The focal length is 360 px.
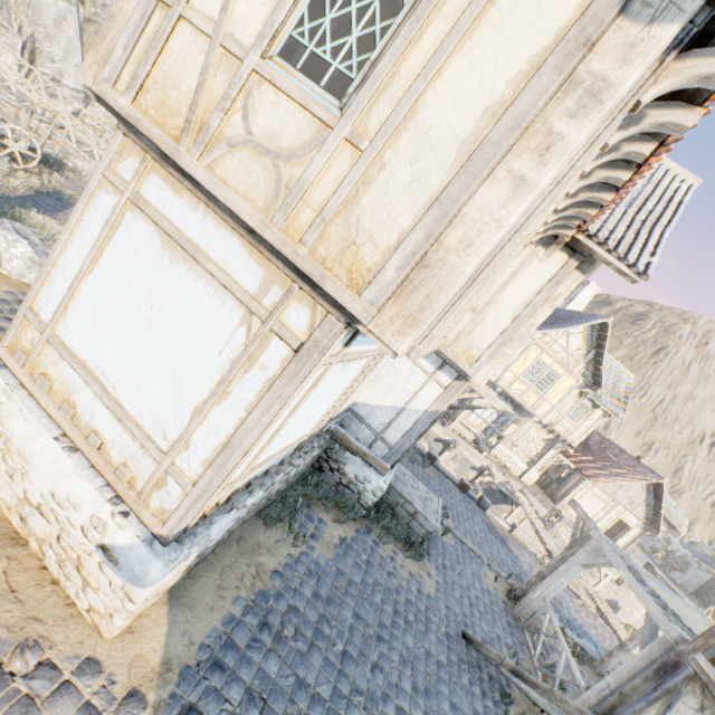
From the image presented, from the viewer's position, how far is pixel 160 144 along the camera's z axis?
123 inches

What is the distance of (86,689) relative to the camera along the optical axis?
3.15m

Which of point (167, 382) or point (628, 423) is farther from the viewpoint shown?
point (628, 423)

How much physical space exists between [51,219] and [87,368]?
9031 mm

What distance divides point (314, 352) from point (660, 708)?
759cm

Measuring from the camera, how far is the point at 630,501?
956 inches

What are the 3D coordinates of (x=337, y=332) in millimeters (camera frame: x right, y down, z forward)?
(-167, -214, 3045)

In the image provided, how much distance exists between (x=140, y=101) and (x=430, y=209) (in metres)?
2.85

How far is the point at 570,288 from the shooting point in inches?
256

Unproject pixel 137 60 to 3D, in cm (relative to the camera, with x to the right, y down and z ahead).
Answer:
(-196, -265, 320)

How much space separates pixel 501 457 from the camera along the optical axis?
79.5 ft

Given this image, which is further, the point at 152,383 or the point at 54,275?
the point at 54,275

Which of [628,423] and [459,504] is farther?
[628,423]

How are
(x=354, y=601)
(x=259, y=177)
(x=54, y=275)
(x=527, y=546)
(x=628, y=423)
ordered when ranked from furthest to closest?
(x=628, y=423) > (x=527, y=546) > (x=354, y=601) > (x=54, y=275) > (x=259, y=177)

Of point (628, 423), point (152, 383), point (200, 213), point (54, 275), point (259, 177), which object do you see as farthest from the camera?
point (628, 423)

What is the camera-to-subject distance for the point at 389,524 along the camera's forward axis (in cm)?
811

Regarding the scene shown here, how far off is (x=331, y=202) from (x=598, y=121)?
183 cm

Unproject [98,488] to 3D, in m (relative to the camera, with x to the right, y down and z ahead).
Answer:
(-2.60, 1.32, 3.59)

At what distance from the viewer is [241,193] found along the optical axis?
2.98 metres

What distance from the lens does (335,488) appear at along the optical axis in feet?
26.8

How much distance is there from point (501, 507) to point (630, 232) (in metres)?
19.0

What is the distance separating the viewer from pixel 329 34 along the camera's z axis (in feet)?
8.95

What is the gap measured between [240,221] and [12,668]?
4.20 meters
